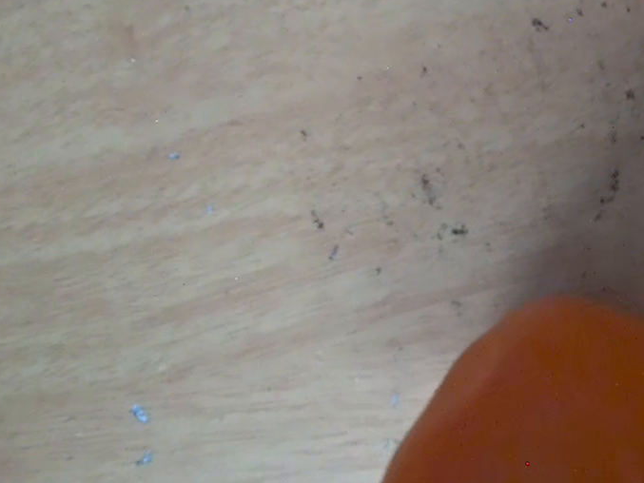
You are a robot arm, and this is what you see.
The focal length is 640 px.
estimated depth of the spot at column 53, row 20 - 223 mm
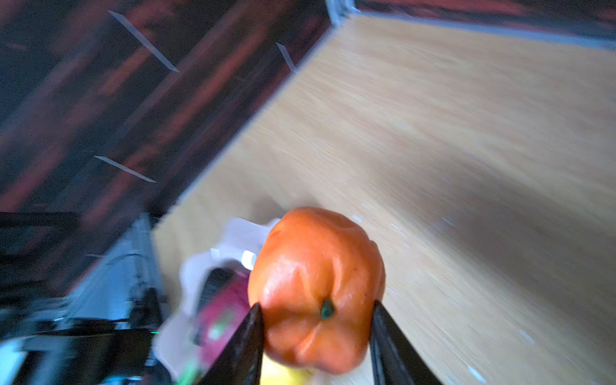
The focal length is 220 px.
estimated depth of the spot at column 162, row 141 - 506 mm
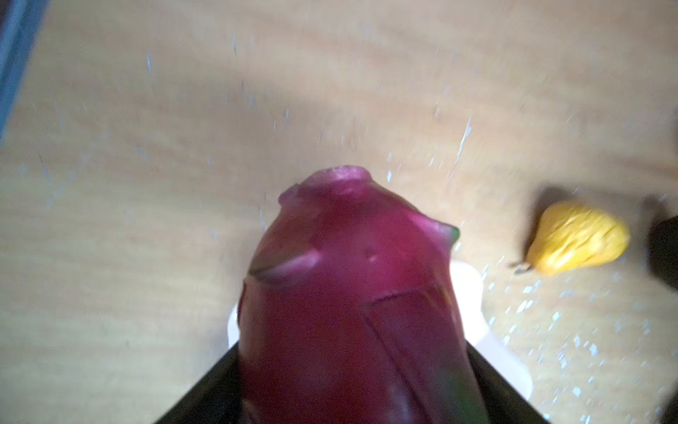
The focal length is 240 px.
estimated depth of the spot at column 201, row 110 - 240 mm
